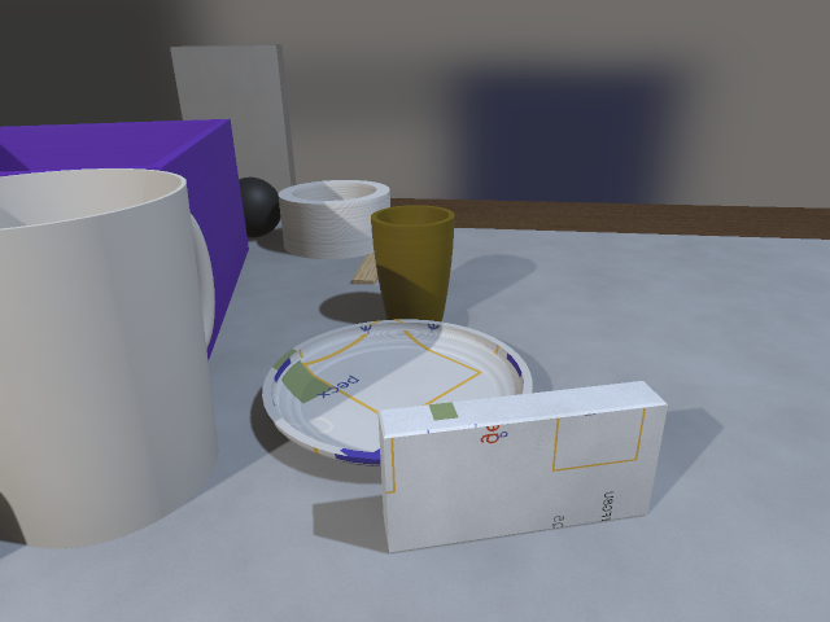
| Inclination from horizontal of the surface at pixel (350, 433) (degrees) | 0 |
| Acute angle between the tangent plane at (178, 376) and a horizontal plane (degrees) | 87 |
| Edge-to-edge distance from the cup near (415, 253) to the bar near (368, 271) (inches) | 1.9 |
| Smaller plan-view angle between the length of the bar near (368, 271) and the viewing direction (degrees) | 7 |
